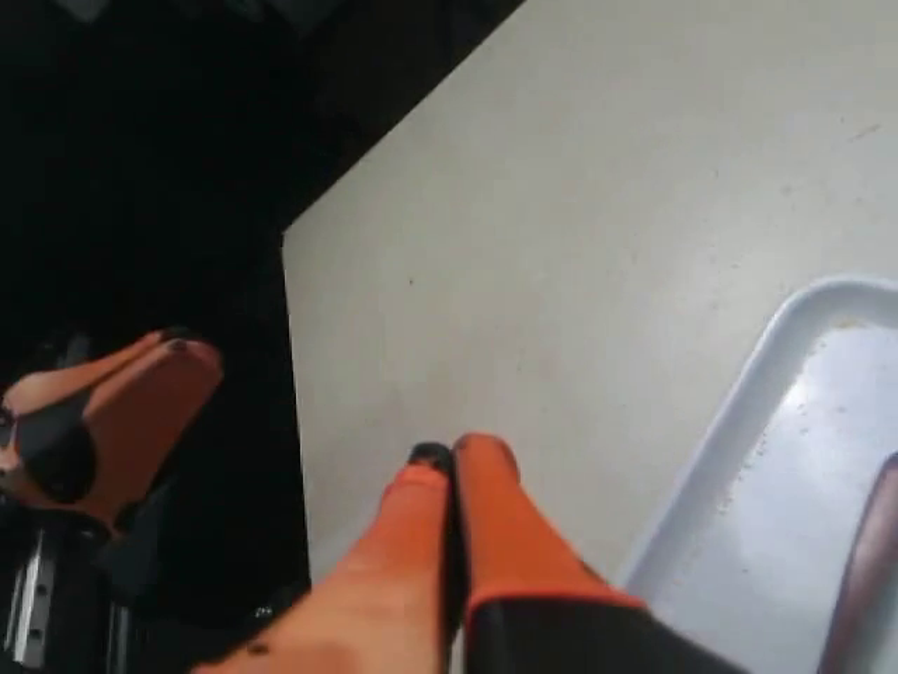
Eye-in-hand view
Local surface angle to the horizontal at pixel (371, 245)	0°
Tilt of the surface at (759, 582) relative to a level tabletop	2°
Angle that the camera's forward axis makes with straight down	51°
